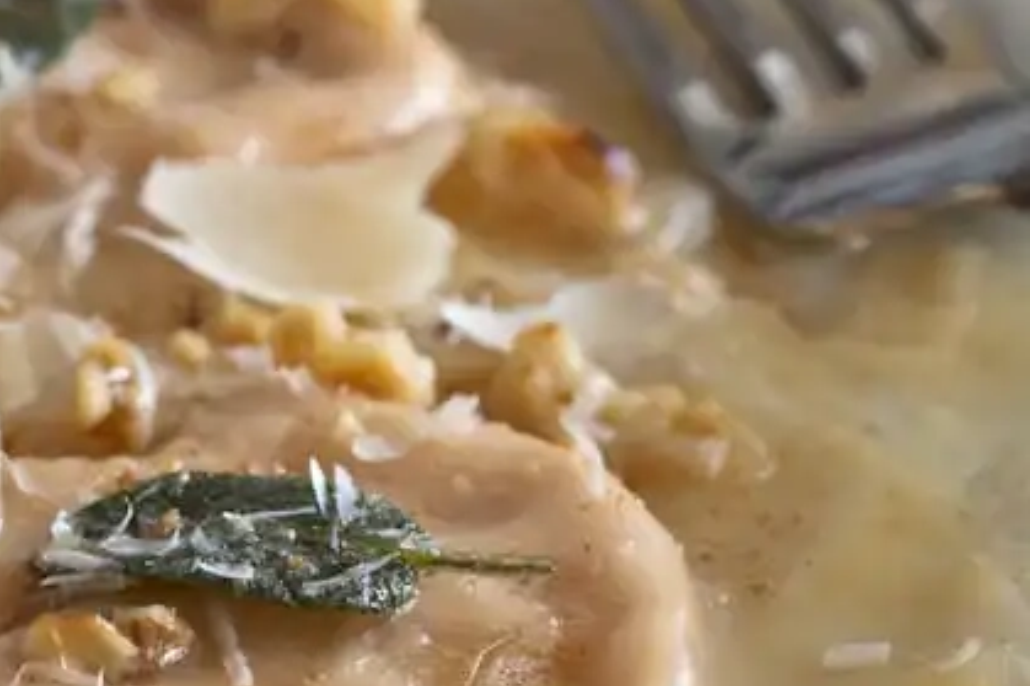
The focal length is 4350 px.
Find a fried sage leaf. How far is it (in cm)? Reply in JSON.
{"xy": [254, 542], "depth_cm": 31.6}
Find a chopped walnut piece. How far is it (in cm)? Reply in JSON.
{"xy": [620, 419], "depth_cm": 34.1}
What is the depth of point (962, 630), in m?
0.33
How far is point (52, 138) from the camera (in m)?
0.37
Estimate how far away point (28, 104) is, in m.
0.37
